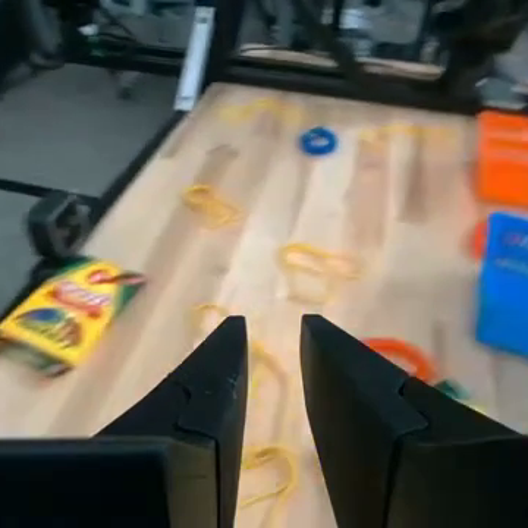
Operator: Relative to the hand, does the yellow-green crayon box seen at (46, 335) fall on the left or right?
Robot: Left
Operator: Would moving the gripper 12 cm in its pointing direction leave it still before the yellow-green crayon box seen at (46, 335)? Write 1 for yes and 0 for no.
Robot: 1
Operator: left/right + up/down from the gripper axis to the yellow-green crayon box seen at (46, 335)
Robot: Left: 15.5 cm, then down: 12.1 cm
